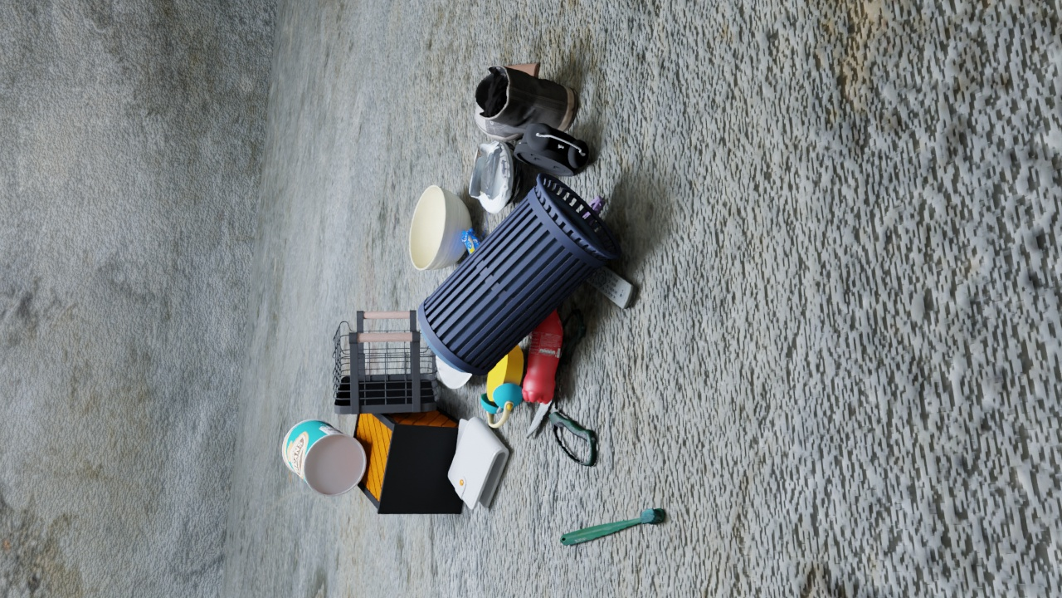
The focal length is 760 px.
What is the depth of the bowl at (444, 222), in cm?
133.6
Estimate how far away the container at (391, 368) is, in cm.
127.7
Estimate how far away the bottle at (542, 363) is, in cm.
100.9
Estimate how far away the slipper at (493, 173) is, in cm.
120.1
